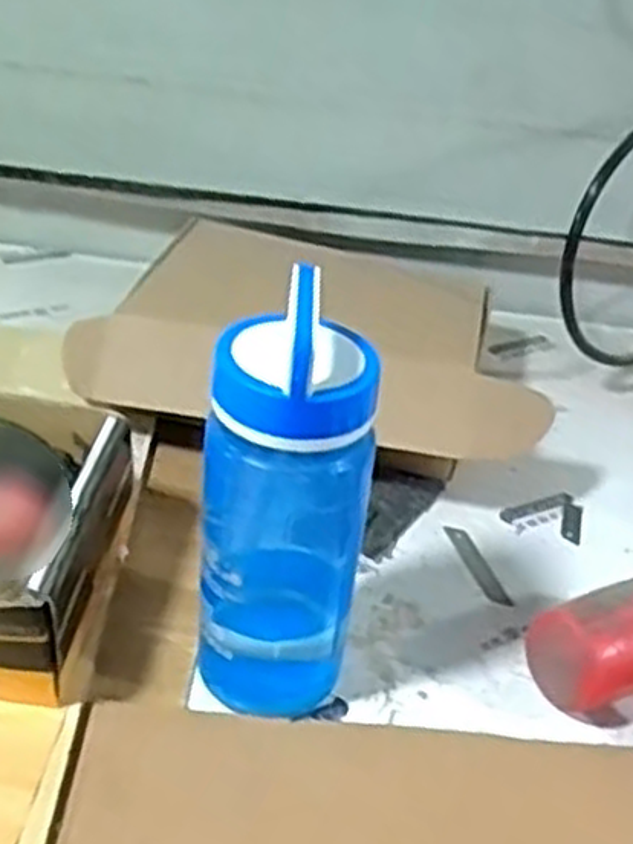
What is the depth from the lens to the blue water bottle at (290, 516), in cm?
65.1
